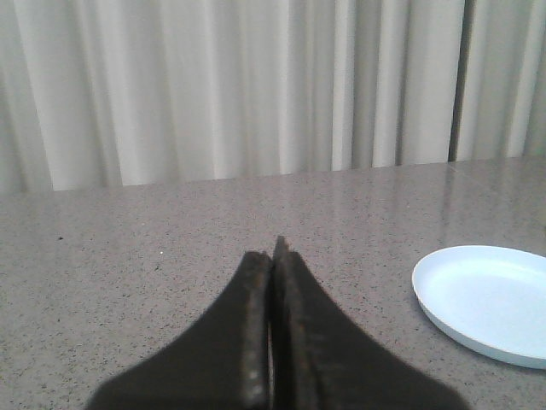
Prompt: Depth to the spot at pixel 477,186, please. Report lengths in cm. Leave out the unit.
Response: 73.3

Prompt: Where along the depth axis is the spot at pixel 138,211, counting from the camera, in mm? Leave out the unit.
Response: 691

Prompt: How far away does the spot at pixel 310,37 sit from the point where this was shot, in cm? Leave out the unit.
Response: 77.3

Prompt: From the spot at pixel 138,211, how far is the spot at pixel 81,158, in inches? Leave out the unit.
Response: 7.8

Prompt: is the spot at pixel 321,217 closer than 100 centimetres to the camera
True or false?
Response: true

